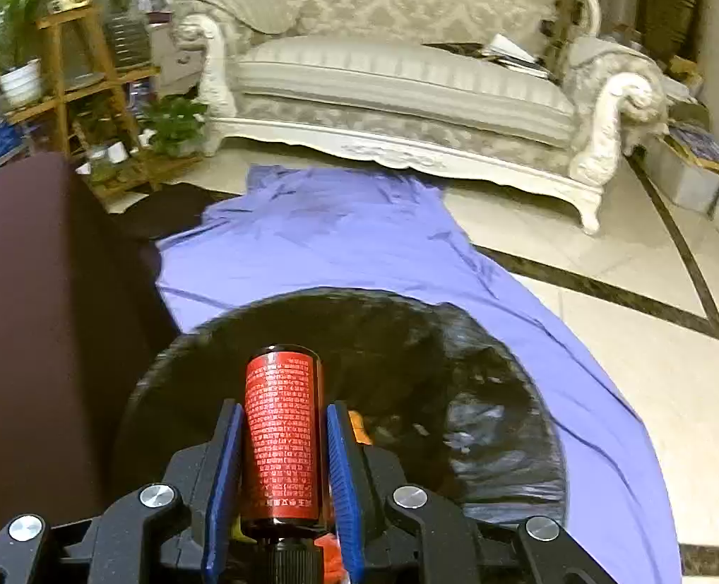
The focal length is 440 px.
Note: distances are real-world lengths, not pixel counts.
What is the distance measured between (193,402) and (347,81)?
137.9 cm

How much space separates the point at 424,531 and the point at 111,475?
14.7cm

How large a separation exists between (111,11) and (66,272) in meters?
1.428

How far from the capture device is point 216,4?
4.431 feet

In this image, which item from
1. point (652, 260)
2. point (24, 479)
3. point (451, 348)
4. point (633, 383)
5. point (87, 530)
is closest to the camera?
point (87, 530)

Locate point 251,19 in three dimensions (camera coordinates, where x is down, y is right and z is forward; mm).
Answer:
(-1119, -390, 1485)

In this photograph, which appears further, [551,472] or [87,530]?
[551,472]

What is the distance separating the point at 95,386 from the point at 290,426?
0.434 feet

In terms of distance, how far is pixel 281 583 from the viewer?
85 millimetres

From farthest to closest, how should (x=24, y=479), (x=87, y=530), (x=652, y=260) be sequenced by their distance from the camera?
(x=652, y=260)
(x=24, y=479)
(x=87, y=530)

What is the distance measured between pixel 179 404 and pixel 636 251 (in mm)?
1729

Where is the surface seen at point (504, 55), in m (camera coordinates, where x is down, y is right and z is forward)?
(-0.921, 0.605, 1.470)

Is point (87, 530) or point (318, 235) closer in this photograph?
point (87, 530)

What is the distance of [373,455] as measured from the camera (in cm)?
9.6

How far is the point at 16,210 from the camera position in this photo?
10.73 inches

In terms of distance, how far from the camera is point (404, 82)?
4.426 ft

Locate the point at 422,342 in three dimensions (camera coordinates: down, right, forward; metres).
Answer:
(0.037, 0.047, 0.317)

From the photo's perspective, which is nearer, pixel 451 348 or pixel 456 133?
pixel 451 348

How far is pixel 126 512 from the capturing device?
0.064 m

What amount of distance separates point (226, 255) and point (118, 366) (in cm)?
103.2

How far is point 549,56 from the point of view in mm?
1514

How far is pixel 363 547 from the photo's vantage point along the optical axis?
0.224ft

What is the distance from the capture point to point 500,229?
4.757 feet
